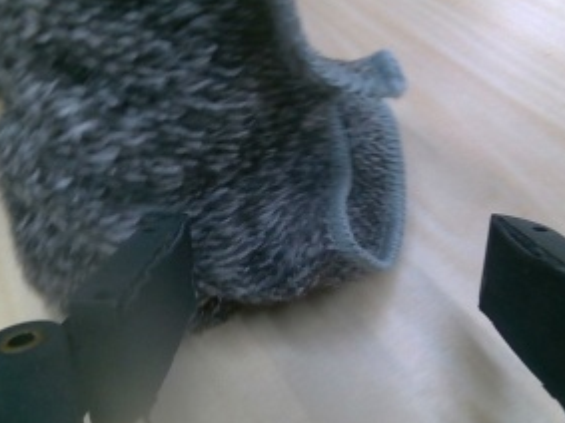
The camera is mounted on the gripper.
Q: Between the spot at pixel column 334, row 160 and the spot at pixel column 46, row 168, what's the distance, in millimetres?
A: 63 mm
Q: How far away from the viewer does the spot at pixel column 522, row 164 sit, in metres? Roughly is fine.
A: 0.14 m
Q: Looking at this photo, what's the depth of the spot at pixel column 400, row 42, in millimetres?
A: 185 mm
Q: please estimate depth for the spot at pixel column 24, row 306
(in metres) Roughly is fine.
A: 0.14 m
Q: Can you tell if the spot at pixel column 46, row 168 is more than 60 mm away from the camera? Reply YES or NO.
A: YES
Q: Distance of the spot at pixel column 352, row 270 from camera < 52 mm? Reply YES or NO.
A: NO
